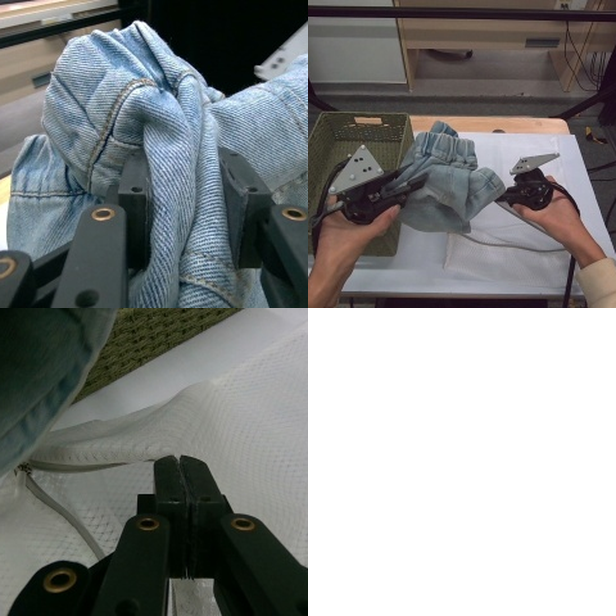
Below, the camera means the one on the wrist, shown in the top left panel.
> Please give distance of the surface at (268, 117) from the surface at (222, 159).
1.4 inches.
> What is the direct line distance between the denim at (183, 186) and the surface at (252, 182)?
0.8 inches.
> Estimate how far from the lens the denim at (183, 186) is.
3.3 inches.
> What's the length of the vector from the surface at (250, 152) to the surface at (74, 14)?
59.3 inches.
